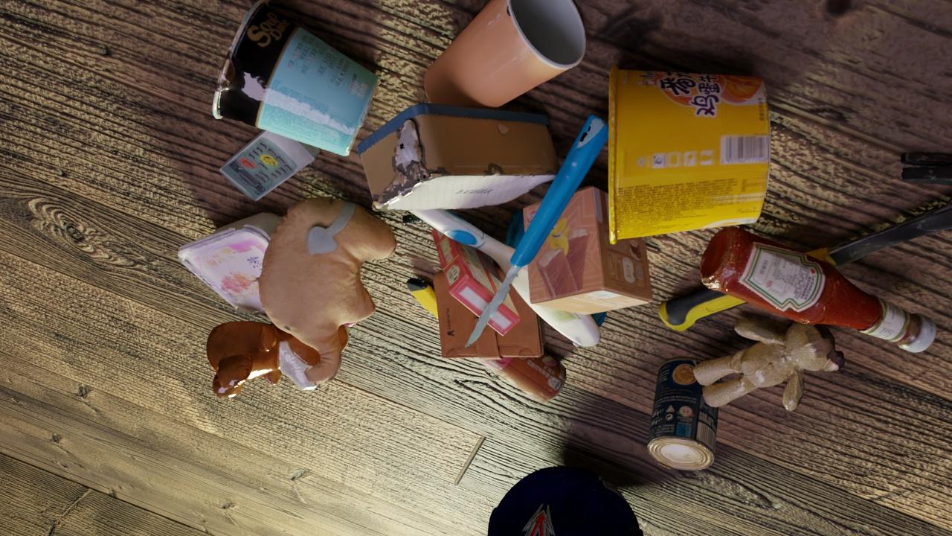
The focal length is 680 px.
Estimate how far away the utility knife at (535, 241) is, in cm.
60.1
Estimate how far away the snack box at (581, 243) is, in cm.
63.5
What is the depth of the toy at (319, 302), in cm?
78.9
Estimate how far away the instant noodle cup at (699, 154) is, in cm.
52.3
